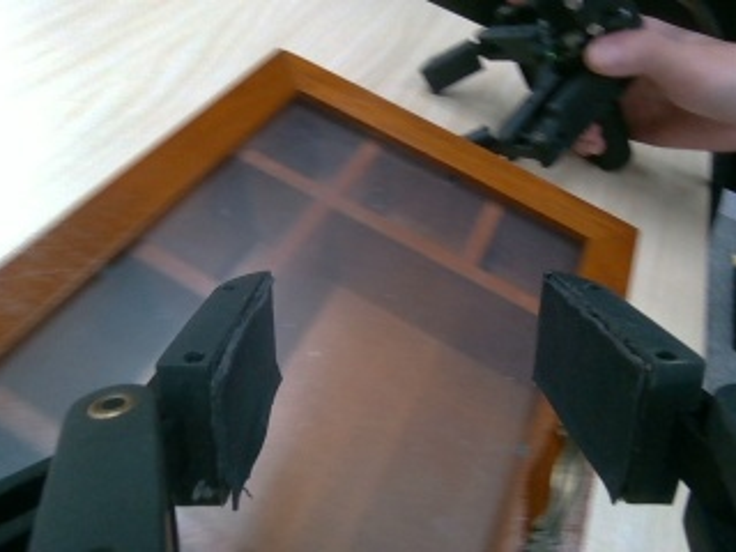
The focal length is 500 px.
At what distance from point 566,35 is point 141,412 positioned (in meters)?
0.298

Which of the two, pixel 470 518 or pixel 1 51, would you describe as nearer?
pixel 470 518

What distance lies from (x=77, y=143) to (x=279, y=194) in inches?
4.42

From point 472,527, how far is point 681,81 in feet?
0.816

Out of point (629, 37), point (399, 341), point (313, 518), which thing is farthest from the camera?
point (629, 37)

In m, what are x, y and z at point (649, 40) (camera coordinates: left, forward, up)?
(-0.144, 0.256, 0.121)

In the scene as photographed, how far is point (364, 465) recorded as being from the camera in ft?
0.652

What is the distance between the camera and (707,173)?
394 mm

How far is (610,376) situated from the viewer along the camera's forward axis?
0.078 meters

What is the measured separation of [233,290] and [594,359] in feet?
0.211

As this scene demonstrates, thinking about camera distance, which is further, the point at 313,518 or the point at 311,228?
the point at 311,228

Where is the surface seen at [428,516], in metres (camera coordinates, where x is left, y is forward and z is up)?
(-0.024, 0.193, -0.093)

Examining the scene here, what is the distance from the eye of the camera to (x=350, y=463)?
198 millimetres

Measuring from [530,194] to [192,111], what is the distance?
208 mm

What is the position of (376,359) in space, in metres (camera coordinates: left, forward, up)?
(-0.004, 0.225, -0.038)

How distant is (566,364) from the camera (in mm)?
92

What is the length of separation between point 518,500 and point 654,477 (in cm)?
14.5

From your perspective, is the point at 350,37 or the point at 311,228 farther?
the point at 350,37

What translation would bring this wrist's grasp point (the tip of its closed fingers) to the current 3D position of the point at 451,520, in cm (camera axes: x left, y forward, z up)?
(-2.5, 8.0, -8.8)

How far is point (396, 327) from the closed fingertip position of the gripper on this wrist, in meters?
0.124

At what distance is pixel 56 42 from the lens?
305 mm

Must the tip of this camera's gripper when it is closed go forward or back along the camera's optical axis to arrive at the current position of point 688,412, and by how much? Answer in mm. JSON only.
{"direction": "back", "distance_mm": 44}

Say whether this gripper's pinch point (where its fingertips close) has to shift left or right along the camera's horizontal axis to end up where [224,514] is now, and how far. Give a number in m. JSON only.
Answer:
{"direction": "left", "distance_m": 0.059}

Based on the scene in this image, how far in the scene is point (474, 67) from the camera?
13.76 inches

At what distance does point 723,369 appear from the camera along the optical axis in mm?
1278

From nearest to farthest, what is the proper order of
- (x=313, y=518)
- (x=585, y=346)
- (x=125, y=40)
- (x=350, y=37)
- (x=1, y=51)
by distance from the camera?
1. (x=585, y=346)
2. (x=313, y=518)
3. (x=1, y=51)
4. (x=125, y=40)
5. (x=350, y=37)

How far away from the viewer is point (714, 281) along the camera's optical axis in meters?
1.457
